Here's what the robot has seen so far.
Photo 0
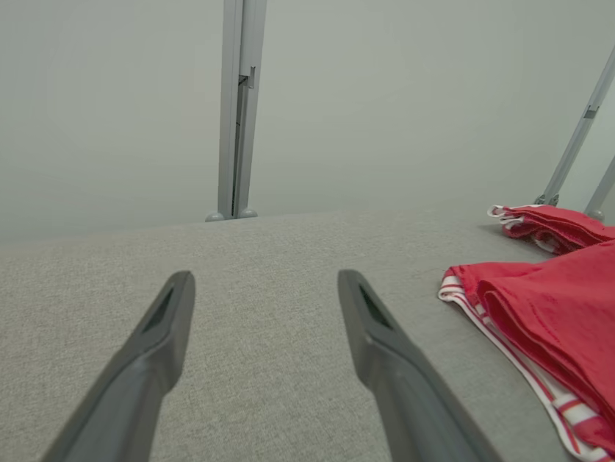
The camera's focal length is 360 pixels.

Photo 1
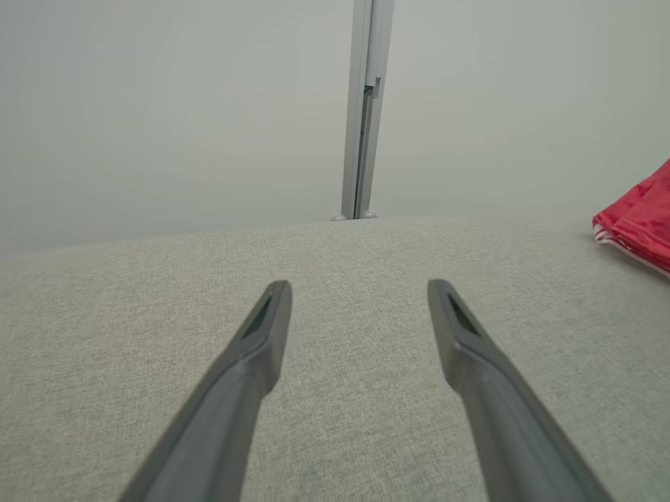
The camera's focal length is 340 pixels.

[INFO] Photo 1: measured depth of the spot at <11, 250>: 59.1 centimeters
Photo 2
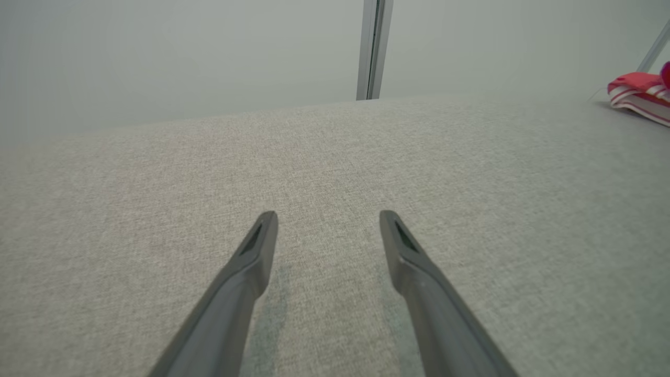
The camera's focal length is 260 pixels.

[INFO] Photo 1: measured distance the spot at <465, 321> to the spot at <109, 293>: 27.7 centimeters
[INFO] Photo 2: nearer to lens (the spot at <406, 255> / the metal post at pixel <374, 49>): The spot at <406, 255>
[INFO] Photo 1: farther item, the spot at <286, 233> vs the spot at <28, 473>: The spot at <286, 233>
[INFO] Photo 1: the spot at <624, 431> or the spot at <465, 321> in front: The spot at <465, 321>
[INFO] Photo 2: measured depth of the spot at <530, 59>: 70.8 centimeters
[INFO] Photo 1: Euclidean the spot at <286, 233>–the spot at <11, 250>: 52.7 centimeters
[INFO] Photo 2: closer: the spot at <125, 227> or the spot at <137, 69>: The spot at <125, 227>
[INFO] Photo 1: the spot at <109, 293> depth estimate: 27.2 centimeters
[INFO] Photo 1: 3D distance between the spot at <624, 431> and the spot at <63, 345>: 33.8 centimeters
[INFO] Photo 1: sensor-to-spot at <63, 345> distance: 22.0 centimeters
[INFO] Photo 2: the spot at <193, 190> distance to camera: 16.9 centimeters
